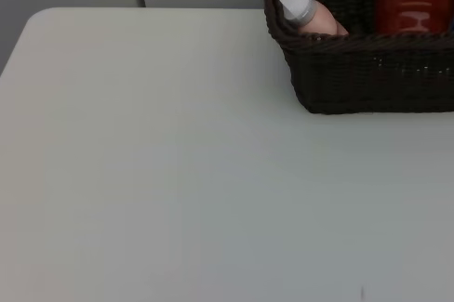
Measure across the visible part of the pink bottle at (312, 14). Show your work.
Physical size: about 3.2 cm
Opposite edges: (298, 29), (323, 4)
Size in the image = sqrt((323 - 298)^2 + (29 - 4)^2) = 35 px
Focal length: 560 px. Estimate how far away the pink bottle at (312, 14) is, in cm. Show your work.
Depth = focal length * physical size / size in the image = 560 * 3.2 / 35 = 51.2 cm
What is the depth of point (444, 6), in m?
0.552
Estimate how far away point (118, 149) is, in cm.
50.8
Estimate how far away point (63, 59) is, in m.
0.583
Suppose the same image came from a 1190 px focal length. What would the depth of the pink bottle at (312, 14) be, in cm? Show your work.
Depth = focal length * physical size / size in the image = 1190 * 3.2 / 35 = 108.8 cm
